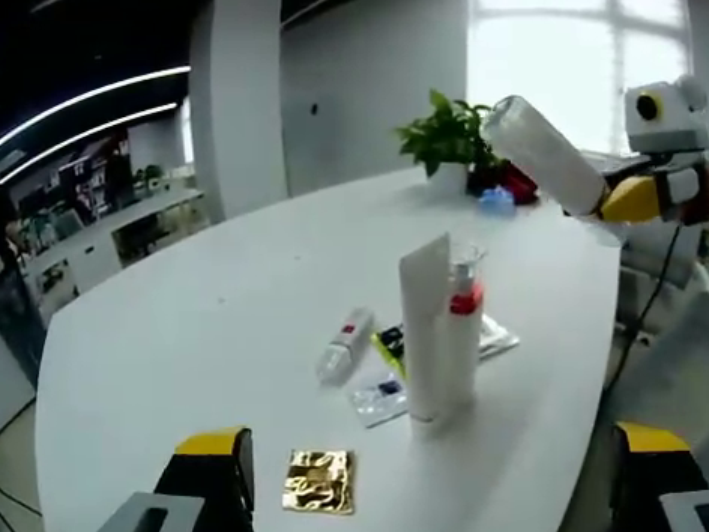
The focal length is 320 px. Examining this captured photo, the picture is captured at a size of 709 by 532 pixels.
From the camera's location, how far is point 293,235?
2.770ft

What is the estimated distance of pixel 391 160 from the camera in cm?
263.4

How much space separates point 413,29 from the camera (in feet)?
6.651

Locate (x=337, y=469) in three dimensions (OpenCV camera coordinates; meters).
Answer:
(-0.024, 0.179, 0.244)

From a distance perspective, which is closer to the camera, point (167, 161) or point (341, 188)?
point (341, 188)

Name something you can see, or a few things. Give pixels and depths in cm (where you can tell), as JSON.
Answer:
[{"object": "red collar", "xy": [464, 301], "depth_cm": 23.9}, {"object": "small clear packet", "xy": [379, 400]}, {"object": "tall white squeeze tube", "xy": [427, 326], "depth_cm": 20.6}, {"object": "gold foil square", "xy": [319, 481], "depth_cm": 23.4}, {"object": "big white oval bench", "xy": [209, 329], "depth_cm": 48.0}]

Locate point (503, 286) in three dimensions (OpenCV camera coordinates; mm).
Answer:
(248, 32, 489)

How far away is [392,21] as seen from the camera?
2097 millimetres

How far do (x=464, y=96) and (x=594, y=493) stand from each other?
244.8 centimetres

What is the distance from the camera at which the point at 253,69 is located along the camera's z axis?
2280mm

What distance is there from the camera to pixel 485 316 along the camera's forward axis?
0.419m

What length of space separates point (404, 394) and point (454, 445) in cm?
8.1

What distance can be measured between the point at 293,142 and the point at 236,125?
0.886 metres

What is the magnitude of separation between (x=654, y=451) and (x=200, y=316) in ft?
1.970

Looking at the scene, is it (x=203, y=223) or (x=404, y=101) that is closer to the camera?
(x=404, y=101)

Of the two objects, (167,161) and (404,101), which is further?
(167,161)

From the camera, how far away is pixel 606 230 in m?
0.169

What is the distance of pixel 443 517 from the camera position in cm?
18.6
